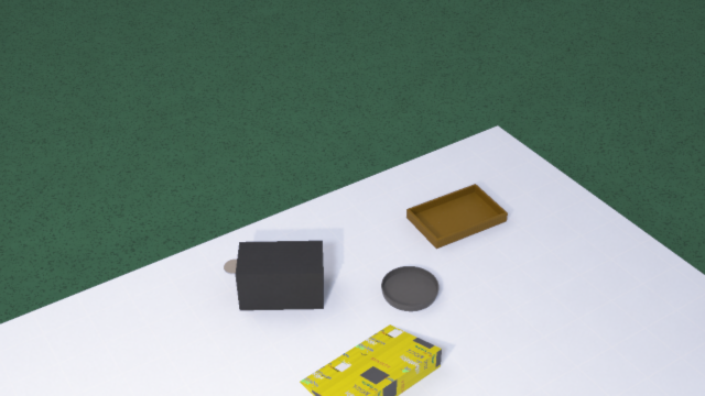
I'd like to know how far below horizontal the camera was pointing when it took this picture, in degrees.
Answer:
39
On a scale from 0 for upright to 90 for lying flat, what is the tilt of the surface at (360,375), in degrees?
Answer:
71
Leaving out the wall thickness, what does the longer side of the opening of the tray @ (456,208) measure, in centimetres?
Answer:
9.1
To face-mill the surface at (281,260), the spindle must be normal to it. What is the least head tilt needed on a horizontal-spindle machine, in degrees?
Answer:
90
